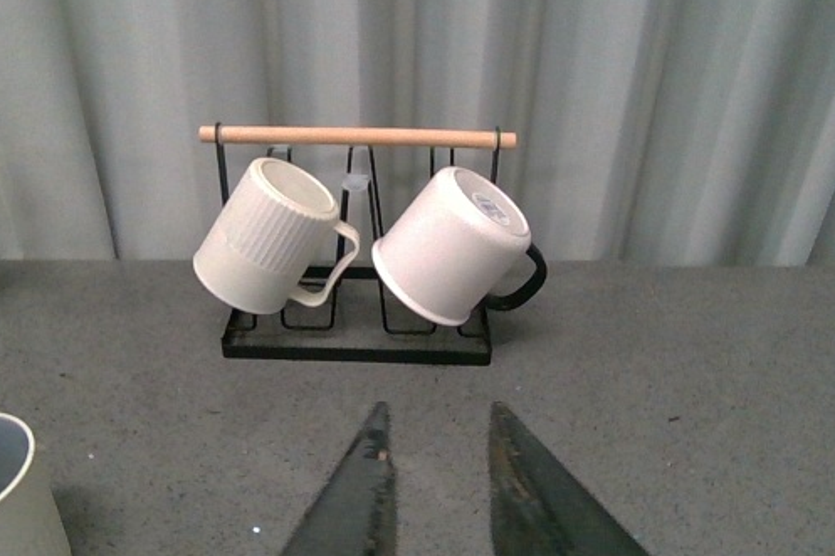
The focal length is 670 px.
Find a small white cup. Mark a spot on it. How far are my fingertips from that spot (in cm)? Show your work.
Where the fingertips would meet: at (422, 418), depth ~ 10.0 cm
Small white cup: at (279, 214), depth ~ 47.3 cm
Ahead = object depth - fingertip depth = 47.3 - 10.0 = 37.3 cm
Right of the fingertips ~ -7.1 cm
Down from the fingertips ~ -6.1 cm
Distance = sqrt(ahead**2 + right**2 + down**2) = sqrt(37.3**2 + (-7.1)**2 + (-6.1)**2) = 38.5 cm
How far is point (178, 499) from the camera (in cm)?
43.7
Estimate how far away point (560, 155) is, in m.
0.678
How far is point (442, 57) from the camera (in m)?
0.632
